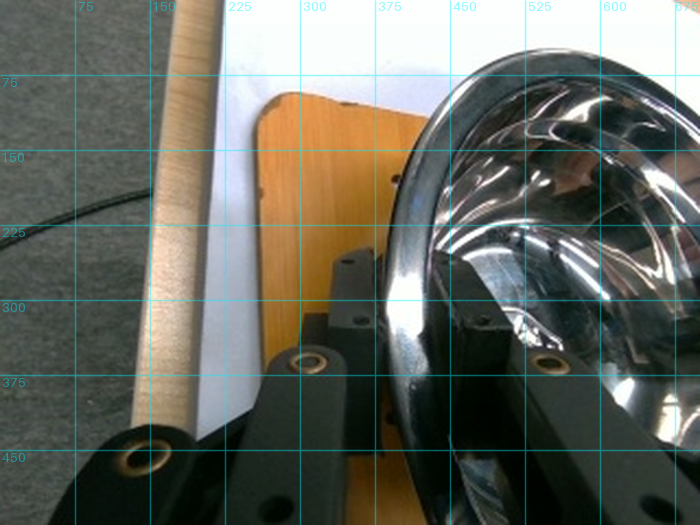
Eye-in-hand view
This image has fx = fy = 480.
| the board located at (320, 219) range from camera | 12.6 cm |
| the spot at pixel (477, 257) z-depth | 12.8 cm |
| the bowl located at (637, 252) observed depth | 13.4 cm |
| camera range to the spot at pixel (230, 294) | 11.5 cm |
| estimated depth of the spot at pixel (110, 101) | 81.6 cm |
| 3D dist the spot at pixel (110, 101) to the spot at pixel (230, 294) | 84.6 cm |
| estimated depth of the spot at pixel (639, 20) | 23.5 cm |
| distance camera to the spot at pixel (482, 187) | 11.8 cm |
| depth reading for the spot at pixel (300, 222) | 12.4 cm |
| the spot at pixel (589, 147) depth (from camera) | 11.8 cm |
